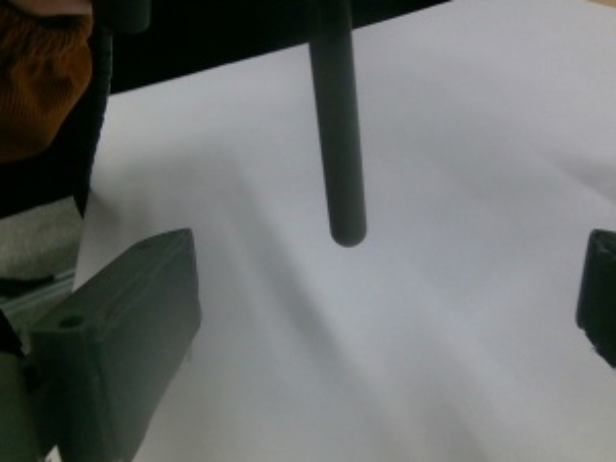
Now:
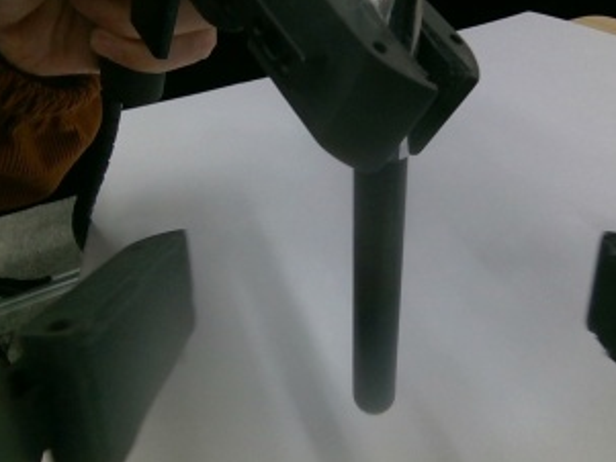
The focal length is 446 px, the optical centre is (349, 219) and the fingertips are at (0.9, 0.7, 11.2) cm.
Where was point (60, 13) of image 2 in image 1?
out of view
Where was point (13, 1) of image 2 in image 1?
out of view
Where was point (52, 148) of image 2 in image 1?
[47, 93]
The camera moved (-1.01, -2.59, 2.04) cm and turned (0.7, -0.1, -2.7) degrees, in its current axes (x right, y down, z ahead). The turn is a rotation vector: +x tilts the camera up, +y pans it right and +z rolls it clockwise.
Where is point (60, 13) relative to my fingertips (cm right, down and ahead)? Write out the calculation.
In image 1: out of view, so can't triangulate
Estimated depth: about 16.2 cm
Right of the camera: about -10.6 cm
Down from the camera: about -7.6 cm
From the fingertips = (right, down, depth) - fingertips = (-10.6, -7.6, 16.2) - (0.9, 0.7, 11.2) = (-11.5, -8.3, 5.0) cm
Between the fingers? no
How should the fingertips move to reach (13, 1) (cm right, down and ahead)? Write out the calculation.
In image 1: out of view, so can't triangulate
Estimated depth: about 14.7 cm
Right of the camera: about -11.2 cm
Down from the camera: about -7.3 cm
From the fingertips = (right, down, depth) - fingertips = (-11.2, -7.3, 14.7) - (0.9, 0.7, 11.2) = (-12.1, -8.0, 3.5) cm
Between the fingers? no
